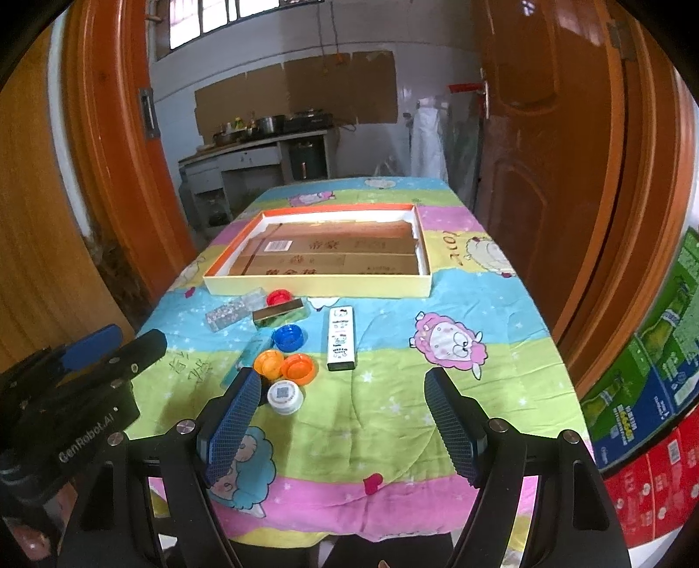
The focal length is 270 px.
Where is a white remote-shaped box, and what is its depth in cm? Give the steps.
Position in the image: (341, 339)
Opposite edges: (327, 338), (354, 338)
Size in pixels = 354 − 327 = 27 px
True size ≈ 2.7 cm
Depth = focal length × true size / size in pixels = 270 × 2.7 / 27 = 27.0 cm
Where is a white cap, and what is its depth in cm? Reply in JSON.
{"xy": [285, 396], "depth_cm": 21.3}
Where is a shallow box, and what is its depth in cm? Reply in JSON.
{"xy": [319, 286], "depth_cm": 31.7}
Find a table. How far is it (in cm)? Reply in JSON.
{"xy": [503, 332], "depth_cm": 25.5}
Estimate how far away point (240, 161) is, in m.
1.647
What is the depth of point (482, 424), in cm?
7.2
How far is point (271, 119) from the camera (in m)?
1.564
